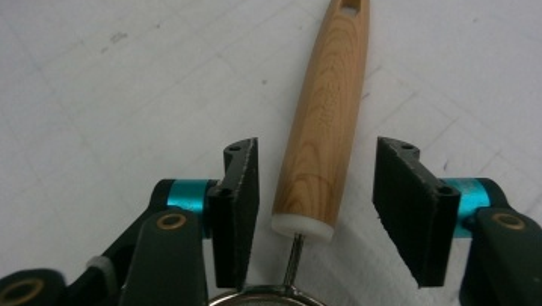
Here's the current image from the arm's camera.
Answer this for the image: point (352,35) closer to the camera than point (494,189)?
no
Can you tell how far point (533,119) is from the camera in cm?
12.1 centimetres
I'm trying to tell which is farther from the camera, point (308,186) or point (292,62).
point (292,62)
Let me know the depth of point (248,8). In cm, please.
16.3 centimetres
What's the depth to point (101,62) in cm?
16.0 centimetres
